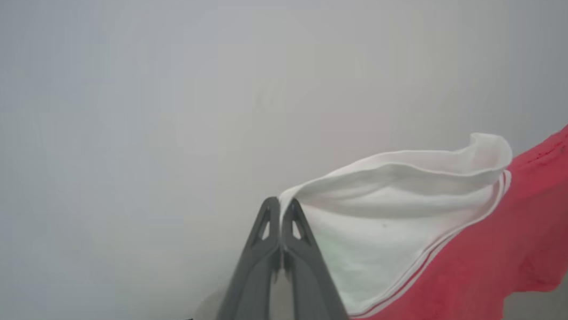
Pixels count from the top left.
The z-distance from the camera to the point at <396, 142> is 47 cm.
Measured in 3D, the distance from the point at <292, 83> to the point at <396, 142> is 22 cm.
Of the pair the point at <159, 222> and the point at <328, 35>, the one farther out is the point at <159, 222>.
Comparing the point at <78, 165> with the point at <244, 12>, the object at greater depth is the point at <78, 165>.
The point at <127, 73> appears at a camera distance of 38 cm.
